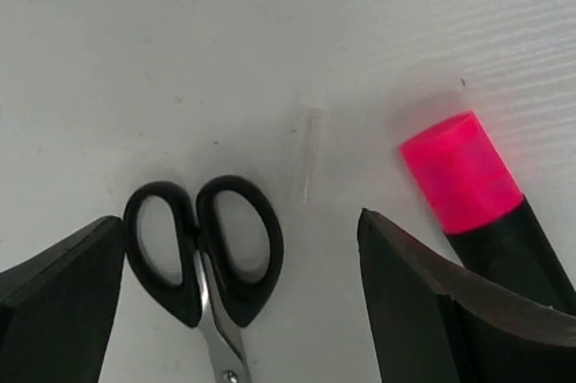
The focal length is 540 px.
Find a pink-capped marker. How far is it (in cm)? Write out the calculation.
Pixel: (480, 207)
Edge pixels: (456, 251), (531, 209)
Apparent size = √((531 − 456)² + (251 − 209)²) = 86 px
Physical size ≈ 2.7 cm
Distance from the camera = focal length × physical size / apparent size = 540 × 2.7 / 86 = 17.0 cm
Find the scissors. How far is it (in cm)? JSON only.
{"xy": [212, 301], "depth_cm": 21.4}
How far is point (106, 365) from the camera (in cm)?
24.3
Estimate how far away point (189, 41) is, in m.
0.194
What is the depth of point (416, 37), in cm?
17.5
